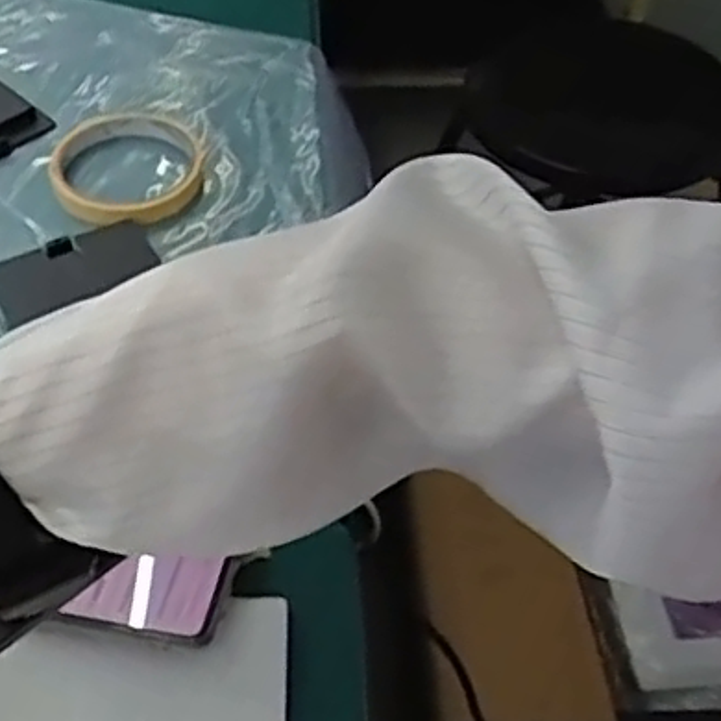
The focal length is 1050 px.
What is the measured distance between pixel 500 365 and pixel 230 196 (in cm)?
35.3

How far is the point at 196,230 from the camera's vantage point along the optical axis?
1.931 feet

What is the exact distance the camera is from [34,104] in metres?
0.66

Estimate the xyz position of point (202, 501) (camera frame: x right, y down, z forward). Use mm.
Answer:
(-45, 40, 298)

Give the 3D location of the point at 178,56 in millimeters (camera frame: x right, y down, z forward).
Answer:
(-121, -201, 688)

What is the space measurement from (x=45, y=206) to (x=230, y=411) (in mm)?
352

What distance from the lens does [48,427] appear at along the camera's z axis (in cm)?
28.7

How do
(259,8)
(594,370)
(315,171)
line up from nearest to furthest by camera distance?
(594,370) → (315,171) → (259,8)

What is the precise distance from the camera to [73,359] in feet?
0.93

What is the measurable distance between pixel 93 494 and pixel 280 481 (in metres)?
0.05

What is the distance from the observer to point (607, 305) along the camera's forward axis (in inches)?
10.13

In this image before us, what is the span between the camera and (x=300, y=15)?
0.76m

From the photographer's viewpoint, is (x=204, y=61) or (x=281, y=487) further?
(x=204, y=61)

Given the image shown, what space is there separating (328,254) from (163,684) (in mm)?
195

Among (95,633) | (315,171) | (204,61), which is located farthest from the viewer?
(204,61)

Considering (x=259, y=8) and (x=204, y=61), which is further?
(x=259, y=8)

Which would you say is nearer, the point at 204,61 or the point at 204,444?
the point at 204,444

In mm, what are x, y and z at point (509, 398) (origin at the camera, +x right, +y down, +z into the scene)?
(39, 10, 283)

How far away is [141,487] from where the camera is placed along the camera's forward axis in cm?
29.4

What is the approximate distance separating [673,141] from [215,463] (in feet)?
3.64

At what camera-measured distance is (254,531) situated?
31.3cm

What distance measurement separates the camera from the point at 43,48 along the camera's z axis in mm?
688

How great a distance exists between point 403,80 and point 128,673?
1734mm
